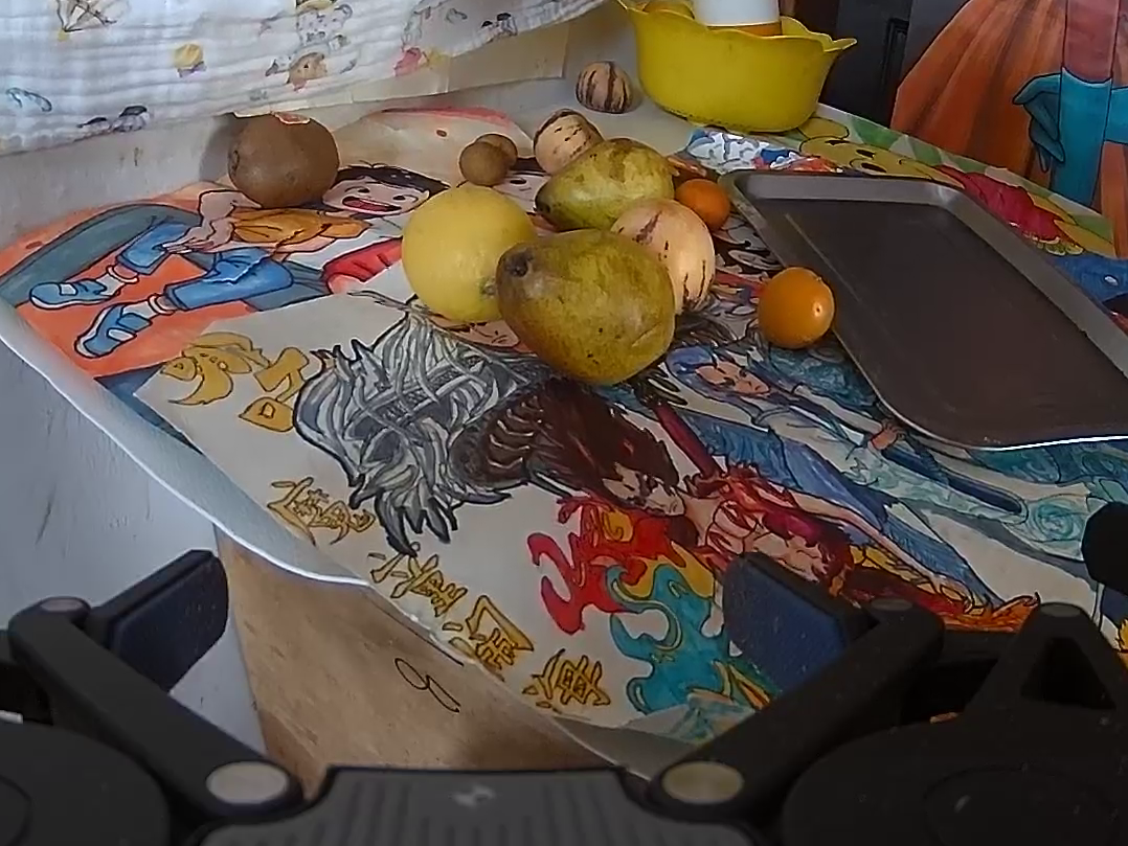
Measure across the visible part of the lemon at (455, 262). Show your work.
Physical size: about 5.4 cm
Opposite edges: (433, 312), (490, 187)
Apparent size = sqrt((490 - 433)^2 + (312 - 187)^2) = 137 px
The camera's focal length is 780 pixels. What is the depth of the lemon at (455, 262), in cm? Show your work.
Depth = focal length * physical size / apparent size = 780 * 5.4 / 137 = 30.7 cm
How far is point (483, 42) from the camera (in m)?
0.528
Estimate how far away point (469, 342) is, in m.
0.300
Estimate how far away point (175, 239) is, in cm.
34.7
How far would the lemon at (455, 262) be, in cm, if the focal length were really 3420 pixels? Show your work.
Depth = focal length * physical size / apparent size = 3420 * 5.4 / 137 = 134.8 cm
